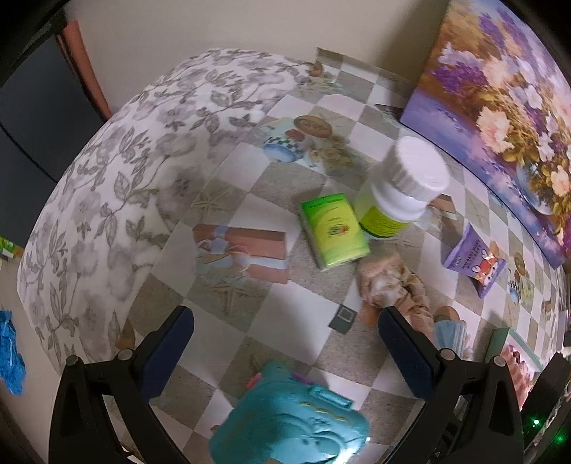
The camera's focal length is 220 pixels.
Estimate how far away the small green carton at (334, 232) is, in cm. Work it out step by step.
Real span ≈ 6.3 cm
Edge pixels: (322, 197), (345, 262)
Span in pixels = √((345 - 322)² + (262 - 197)²) = 69 px
Depth = focal length · real span / span in pixels = 220 · 6.3 / 69 = 20.1 cm
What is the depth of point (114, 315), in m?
0.17
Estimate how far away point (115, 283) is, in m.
0.18
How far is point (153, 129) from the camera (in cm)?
25.3
